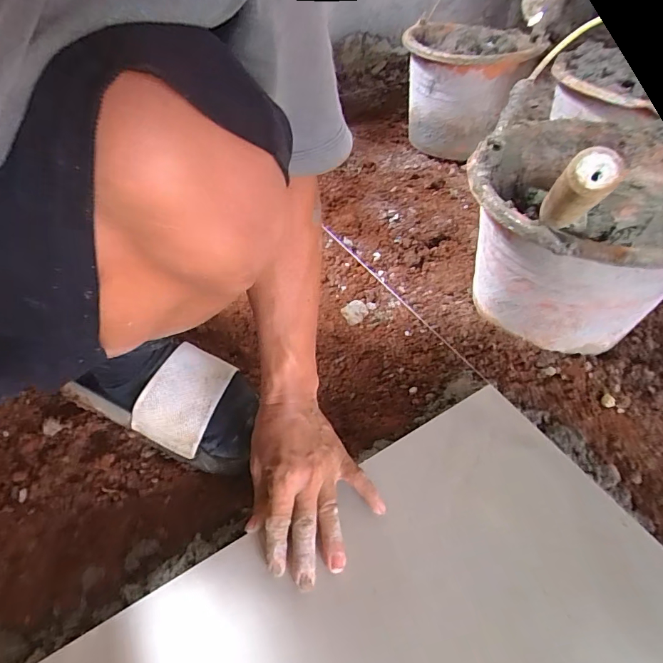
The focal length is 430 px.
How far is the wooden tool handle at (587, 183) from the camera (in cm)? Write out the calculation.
Endpoints: (541, 224), (615, 151)
Physical size ≈ 8.0 cm
Size in the image = sqrt((615 - 541)^2 + (224 - 151)^2) = 104 px
Distance from the camera = focal length * physical size / size in the image = 430 * 8.0 / 104 = 33.1 cm
